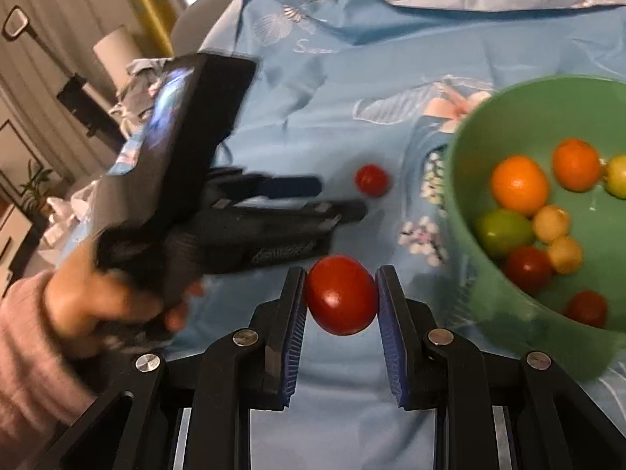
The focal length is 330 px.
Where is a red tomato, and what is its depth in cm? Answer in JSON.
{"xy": [341, 296], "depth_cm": 10.5}
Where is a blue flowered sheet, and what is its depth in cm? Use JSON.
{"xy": [322, 81], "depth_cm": 47.2}
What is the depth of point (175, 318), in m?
0.16
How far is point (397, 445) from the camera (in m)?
0.13
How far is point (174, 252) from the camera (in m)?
0.13
